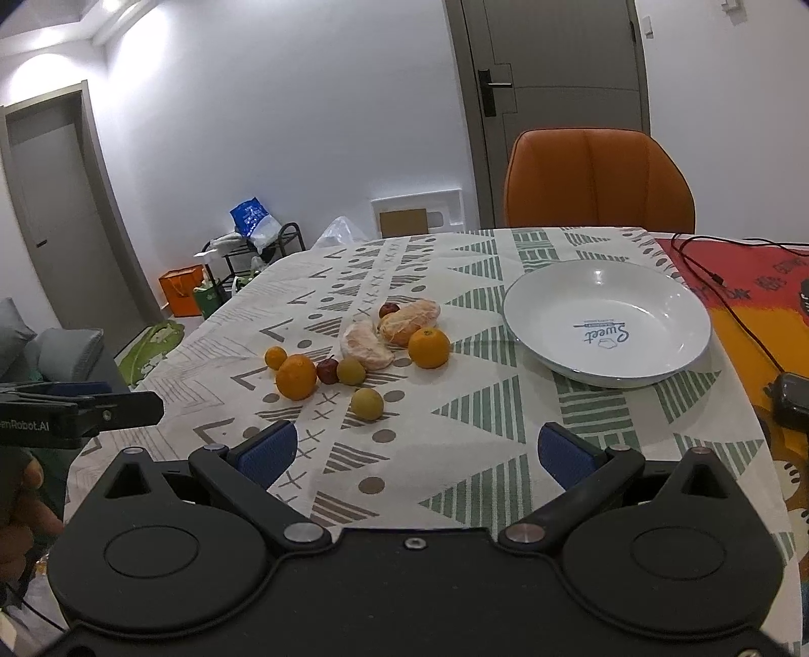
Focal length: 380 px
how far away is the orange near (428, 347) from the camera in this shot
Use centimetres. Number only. 34.2
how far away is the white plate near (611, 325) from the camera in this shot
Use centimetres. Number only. 34.9
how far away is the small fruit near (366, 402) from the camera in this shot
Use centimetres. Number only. 30.3
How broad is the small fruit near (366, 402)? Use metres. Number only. 0.029
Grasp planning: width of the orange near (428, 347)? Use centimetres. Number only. 3.9
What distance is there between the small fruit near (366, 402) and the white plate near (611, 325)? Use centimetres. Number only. 25.2
